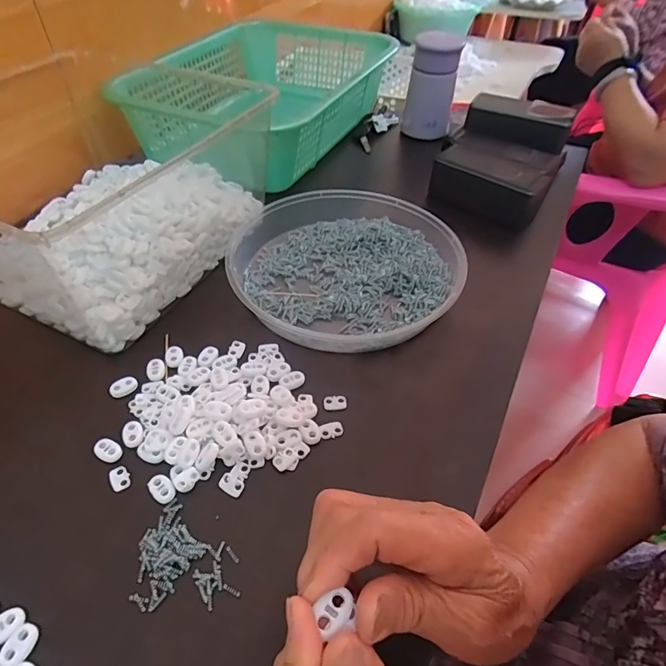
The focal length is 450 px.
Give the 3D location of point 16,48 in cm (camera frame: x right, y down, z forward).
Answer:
(-35.2, -31.5, 50.8)

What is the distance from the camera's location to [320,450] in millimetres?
346

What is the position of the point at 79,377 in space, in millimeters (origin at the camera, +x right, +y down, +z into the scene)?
(-222, 40, 386)

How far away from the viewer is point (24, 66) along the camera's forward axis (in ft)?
1.70

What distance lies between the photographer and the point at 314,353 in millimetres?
413

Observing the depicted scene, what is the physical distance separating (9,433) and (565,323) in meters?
1.65

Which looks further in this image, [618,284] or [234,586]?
[618,284]

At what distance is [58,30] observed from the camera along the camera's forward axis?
1.805ft

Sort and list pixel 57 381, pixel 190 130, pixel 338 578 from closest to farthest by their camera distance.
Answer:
pixel 338 578, pixel 57 381, pixel 190 130

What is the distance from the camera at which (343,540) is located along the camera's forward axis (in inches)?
7.59

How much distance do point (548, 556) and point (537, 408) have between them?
1.14 m

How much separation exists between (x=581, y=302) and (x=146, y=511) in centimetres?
162.0

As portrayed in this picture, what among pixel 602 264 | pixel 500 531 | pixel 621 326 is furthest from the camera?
pixel 621 326

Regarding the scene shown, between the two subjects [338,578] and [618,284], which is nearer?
[338,578]

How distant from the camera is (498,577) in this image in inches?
7.74

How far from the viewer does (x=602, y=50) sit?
94.1 cm

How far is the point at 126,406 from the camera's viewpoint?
0.36 metres

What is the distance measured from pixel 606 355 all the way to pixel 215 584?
4.245 ft

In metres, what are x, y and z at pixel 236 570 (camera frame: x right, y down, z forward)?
(-0.062, 0.153, 0.281)

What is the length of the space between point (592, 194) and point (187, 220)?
79.9 centimetres

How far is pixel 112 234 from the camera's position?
43.5 cm

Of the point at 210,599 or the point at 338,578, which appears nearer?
the point at 338,578
